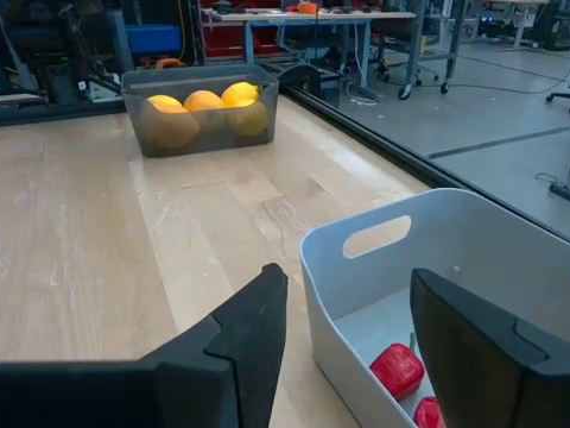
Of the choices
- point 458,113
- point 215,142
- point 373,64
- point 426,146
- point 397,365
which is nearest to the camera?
point 397,365

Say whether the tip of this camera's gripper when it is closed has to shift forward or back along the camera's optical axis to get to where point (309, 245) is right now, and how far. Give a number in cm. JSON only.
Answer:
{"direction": "forward", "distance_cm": 11.0}

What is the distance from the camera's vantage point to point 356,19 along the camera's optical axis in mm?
3185

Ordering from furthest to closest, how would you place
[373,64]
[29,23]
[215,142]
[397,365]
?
[373,64] → [29,23] → [215,142] → [397,365]

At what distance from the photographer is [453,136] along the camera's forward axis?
2.87m

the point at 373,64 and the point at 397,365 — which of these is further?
the point at 373,64

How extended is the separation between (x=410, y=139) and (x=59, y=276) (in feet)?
9.16

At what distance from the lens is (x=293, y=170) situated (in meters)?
0.48

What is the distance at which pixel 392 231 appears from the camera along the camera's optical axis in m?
0.36

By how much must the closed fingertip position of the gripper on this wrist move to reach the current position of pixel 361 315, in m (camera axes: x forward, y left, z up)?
(0.160, -0.035, -0.053)

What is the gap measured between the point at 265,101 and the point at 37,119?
0.38 meters

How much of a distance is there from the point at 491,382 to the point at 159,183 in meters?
0.43

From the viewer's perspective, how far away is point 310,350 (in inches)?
9.89

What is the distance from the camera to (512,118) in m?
3.23

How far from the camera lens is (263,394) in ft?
0.26

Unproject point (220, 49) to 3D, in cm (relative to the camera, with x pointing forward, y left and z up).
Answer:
(364.3, 59.5, 153.1)

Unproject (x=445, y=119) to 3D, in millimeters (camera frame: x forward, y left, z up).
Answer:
(3189, -1379, 809)

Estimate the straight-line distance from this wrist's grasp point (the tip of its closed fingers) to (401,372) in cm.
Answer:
12.4

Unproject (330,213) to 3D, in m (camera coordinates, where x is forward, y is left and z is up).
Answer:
(0.393, -0.048, 0.001)

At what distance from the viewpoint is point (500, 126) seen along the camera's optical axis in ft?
10.02

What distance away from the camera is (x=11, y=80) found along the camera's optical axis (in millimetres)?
2420

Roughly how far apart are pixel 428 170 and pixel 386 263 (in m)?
0.23

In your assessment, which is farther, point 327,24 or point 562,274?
point 327,24

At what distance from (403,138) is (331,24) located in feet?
4.62

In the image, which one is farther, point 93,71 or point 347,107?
point 347,107

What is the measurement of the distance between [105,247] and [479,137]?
3060 mm

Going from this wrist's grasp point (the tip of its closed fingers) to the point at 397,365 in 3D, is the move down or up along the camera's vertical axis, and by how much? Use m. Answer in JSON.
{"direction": "down", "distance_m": 0.064}
